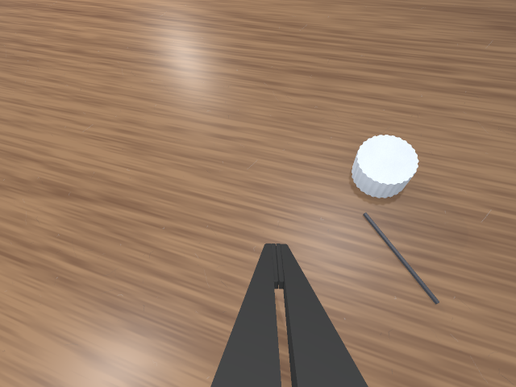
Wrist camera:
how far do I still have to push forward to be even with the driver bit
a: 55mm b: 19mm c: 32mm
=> c: 32mm
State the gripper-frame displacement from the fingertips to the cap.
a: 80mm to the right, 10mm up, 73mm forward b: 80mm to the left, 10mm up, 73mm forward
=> a: 80mm to the right, 10mm up, 73mm forward
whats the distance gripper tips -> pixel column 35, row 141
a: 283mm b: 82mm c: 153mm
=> a: 283mm
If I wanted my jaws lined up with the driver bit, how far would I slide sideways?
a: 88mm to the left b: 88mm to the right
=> b: 88mm to the right
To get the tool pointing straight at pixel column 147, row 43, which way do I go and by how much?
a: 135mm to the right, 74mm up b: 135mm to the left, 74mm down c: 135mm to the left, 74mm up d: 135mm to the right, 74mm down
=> c: 135mm to the left, 74mm up
